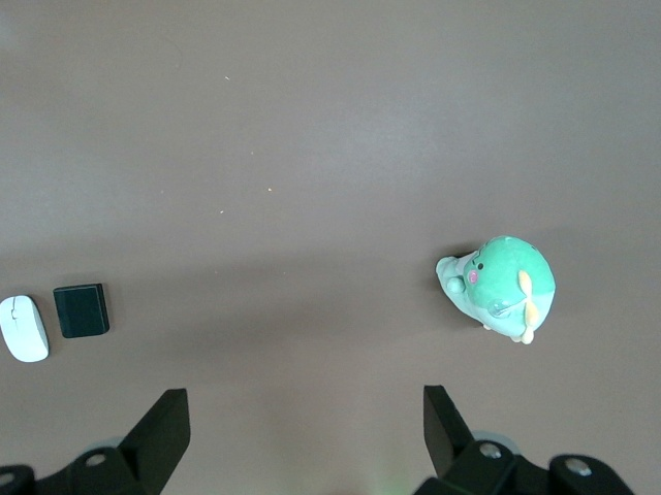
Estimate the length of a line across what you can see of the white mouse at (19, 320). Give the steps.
Real span ≈ 11.1 cm
Edge pixels: (12, 297), (33, 361)
Span in pixels = √((33 - 12)² + (361 - 297)²) = 67 px
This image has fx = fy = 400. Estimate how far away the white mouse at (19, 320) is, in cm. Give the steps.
Distance = focal length · real span / span in pixels = 400 · 11.1 / 67 = 66.3 cm
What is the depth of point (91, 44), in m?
0.599
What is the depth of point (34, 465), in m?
0.699
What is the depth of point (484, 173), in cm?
61.5
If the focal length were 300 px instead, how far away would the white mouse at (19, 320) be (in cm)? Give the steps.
Distance = focal length · real span / span in pixels = 300 · 11.1 / 67 = 49.7 cm
